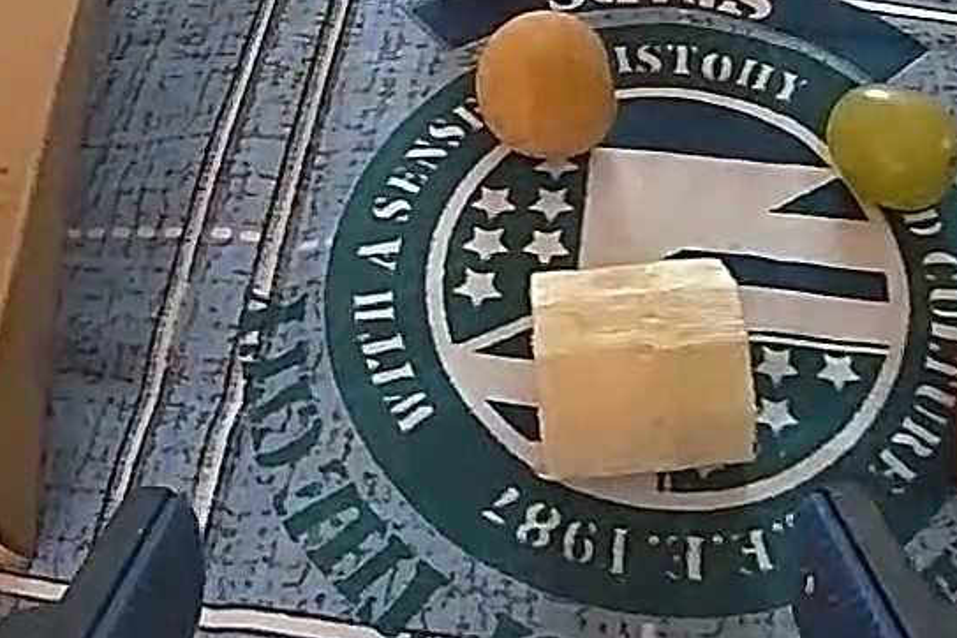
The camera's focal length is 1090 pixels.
Operator: To put a marker next to the pale banana chunk on the side farthest from the green grape located at [894, 143], should it go on the right or left of the pale banana chunk in the photo?
Robot: left
Operator: Does moving the pale banana chunk rightward, as the camera sees it, eat into the gap between it and the green grape located at [894, 143]?
Robot: yes
Operator: If your eyes travel up the frame, which of the pale banana chunk or the tan fruit located at [547, 81] is the final one they meet?
Robot: the tan fruit
